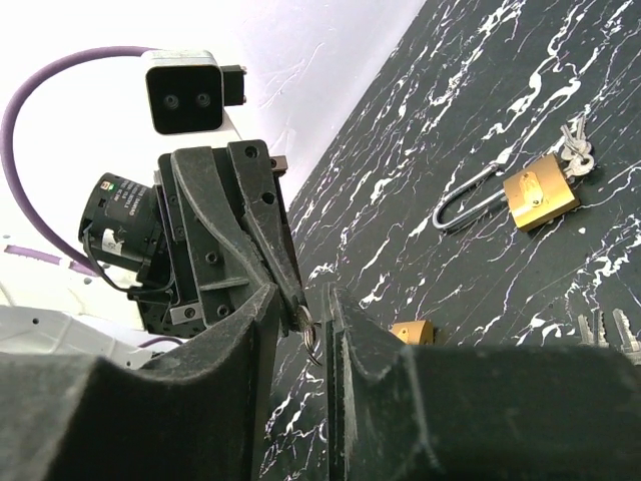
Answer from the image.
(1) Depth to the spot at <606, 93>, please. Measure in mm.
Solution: 316 millimetres
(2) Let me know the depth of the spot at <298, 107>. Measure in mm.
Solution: 745 millimetres
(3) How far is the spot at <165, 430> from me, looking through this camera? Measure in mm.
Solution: 45 millimetres
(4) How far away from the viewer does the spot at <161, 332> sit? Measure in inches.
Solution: 13.7 inches
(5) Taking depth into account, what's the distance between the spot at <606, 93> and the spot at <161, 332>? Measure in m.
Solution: 0.424 metres
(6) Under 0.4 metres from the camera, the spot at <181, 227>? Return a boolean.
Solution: true
